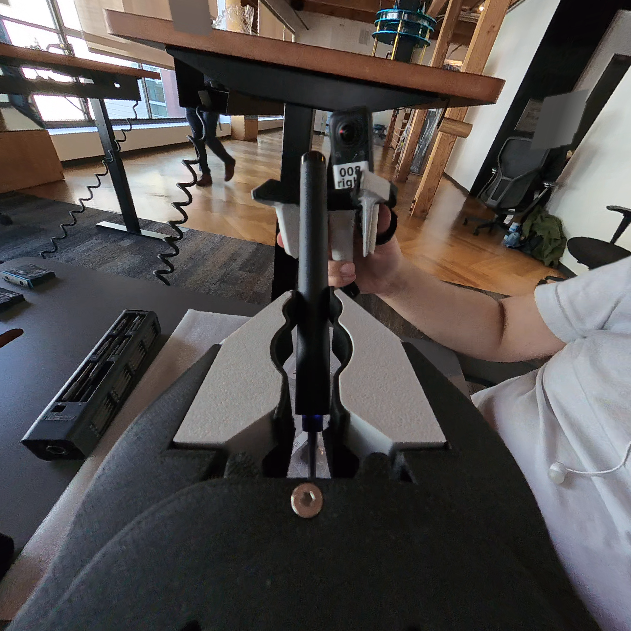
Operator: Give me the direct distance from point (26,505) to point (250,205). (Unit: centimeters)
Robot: 309.5
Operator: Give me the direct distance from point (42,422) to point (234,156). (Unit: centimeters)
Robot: 575.0
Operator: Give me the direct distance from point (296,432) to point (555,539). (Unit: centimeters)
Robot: 25.6
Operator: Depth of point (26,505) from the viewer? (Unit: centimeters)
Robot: 20.7
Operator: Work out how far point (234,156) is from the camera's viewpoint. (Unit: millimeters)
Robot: 4924
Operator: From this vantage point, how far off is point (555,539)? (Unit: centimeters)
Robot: 24.2
